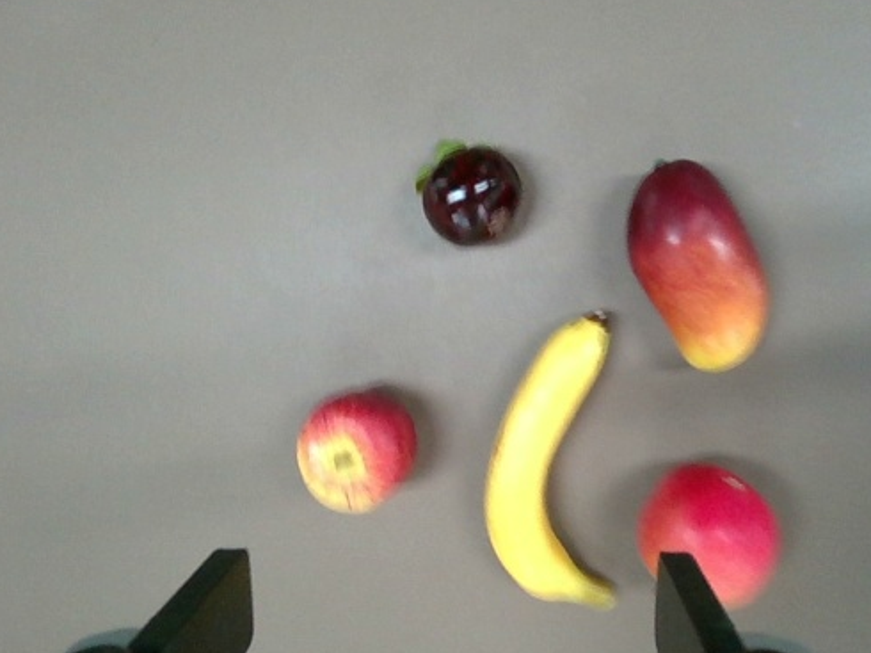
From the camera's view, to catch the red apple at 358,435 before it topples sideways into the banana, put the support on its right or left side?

right

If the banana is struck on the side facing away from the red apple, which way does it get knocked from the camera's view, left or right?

left

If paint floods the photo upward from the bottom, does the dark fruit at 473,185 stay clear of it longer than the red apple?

yes

